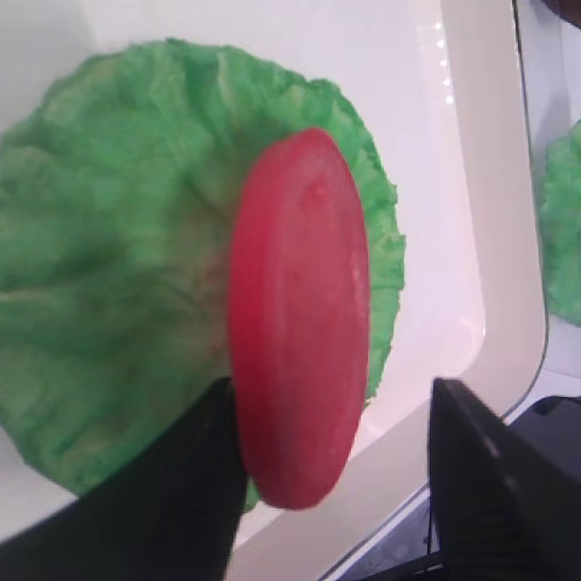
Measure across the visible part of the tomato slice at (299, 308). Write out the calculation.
Real span ≈ 8.0 cm
Opposite edges: (299, 133), (299, 508)
Span in the image = 508 - 133 = 375 px
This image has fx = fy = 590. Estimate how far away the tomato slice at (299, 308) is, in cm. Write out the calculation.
Depth = focal length * real span / span in the image = 590 * 8.0 / 375 = 12.6 cm
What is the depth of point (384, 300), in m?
0.19
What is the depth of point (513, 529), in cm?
7.2
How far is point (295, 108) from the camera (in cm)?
15.6
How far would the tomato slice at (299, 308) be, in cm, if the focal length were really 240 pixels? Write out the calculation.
Depth = focal length * real span / span in the image = 240 * 8.0 / 375 = 5.1 cm
